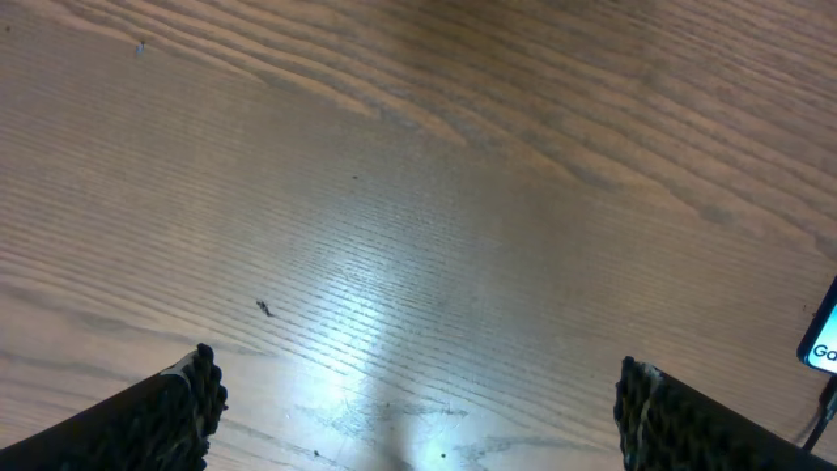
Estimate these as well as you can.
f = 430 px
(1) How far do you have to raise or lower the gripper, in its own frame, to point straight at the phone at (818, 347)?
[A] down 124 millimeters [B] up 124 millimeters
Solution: [A] down 124 millimeters
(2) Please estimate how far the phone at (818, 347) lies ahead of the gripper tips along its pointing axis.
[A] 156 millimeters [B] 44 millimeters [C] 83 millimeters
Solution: [A] 156 millimeters
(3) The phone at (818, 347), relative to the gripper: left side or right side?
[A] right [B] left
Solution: [A] right
